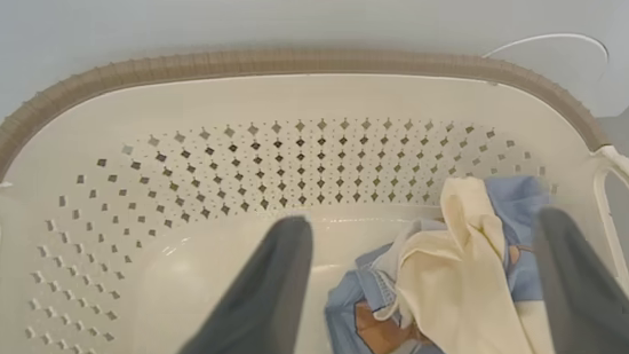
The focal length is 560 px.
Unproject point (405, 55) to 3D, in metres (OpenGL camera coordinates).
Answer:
(0.047, 0.062, -0.287)

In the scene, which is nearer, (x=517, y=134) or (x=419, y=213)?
(x=517, y=134)

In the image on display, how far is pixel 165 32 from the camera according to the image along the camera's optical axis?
27.0cm

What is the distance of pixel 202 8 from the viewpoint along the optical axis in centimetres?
25.7

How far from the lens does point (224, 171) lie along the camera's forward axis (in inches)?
13.48

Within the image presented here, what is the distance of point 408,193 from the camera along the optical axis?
370 mm

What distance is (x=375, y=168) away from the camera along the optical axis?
353 millimetres

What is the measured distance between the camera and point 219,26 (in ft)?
0.88

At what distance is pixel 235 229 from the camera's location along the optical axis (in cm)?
38.0

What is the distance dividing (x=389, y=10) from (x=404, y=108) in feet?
0.20

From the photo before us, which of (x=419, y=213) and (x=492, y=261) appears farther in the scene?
(x=419, y=213)

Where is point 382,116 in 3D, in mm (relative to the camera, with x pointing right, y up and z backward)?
(38, 33, -314)

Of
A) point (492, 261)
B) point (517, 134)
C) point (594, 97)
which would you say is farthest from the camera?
point (594, 97)

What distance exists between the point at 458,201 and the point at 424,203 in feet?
0.37

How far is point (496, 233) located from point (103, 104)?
0.19m

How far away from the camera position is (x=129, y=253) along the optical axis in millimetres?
349

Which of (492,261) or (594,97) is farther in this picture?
(594,97)

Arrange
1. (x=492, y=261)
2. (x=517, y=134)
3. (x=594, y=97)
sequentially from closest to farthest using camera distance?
1. (x=492, y=261)
2. (x=517, y=134)
3. (x=594, y=97)

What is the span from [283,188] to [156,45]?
12.3cm

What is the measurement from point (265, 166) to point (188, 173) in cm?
4.2

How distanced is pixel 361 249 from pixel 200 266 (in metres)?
0.10

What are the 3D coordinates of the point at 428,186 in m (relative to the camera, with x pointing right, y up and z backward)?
(0.074, -0.007, -0.362)

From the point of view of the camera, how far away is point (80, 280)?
31.1 cm
